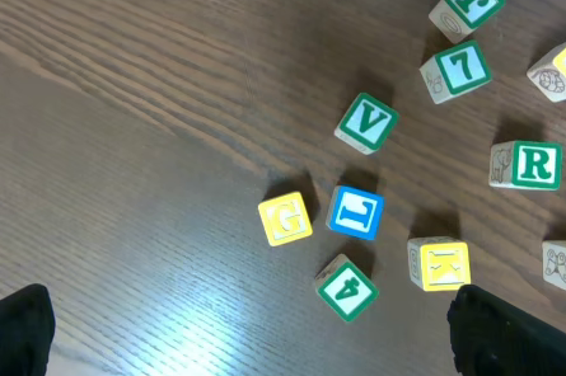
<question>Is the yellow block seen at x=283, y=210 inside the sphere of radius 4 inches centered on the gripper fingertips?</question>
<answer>No</answer>
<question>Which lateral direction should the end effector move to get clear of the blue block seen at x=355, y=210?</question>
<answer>left</answer>
